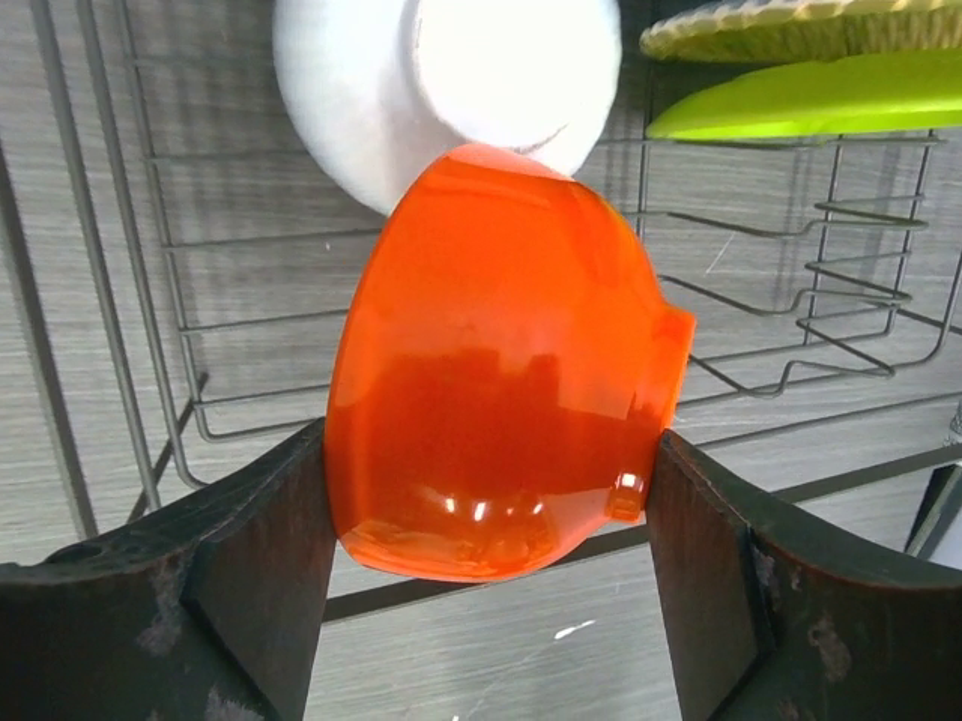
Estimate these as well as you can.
**Question:** Guess how far the white bowl at [444, 75] is from the lens.
**Answer:** around 0.173 m

**Question:** What's the minimum gripper opening that fits around the orange bowl at [504, 391]?
**Answer:** around 0.067 m

**Question:** What's the distance to the dish rack at [35, 320] from the camera position?
**Answer:** around 0.239 m

**Question:** how far is the orange bowl at [504, 391] from the white bowl at [444, 75] in real life
**Answer:** around 0.097 m

